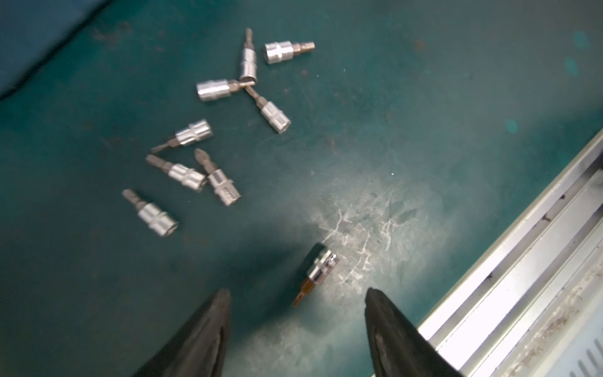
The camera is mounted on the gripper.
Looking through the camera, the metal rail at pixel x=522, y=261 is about 6.1 in away.
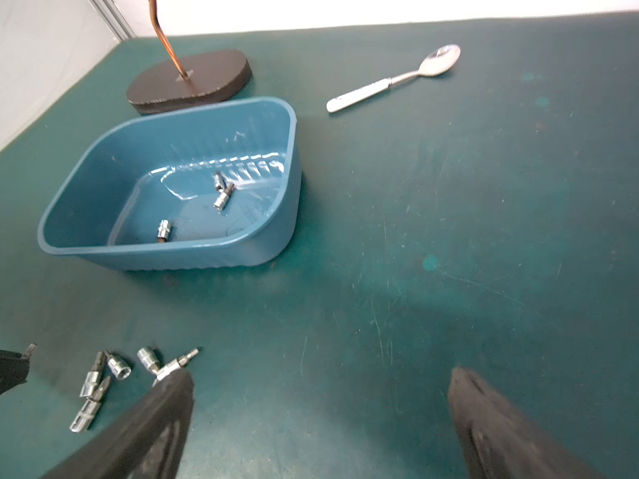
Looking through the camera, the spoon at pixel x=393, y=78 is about 14.4 in away.
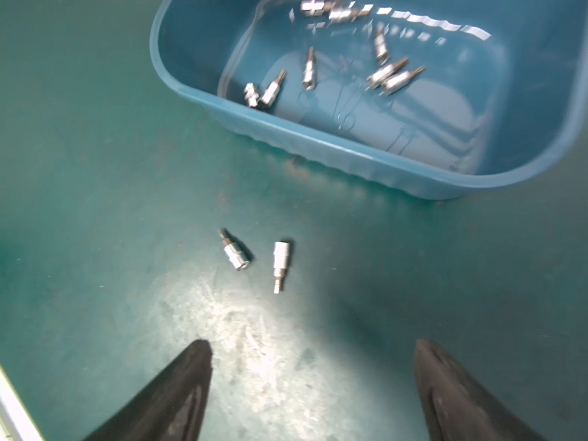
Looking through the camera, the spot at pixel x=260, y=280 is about 7.4 in away.
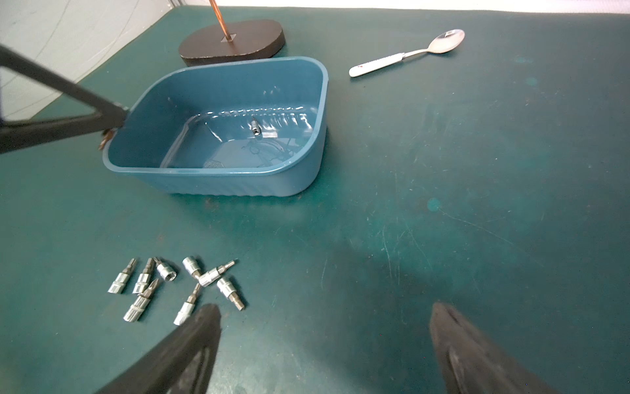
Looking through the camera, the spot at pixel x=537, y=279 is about 7.3 in away.
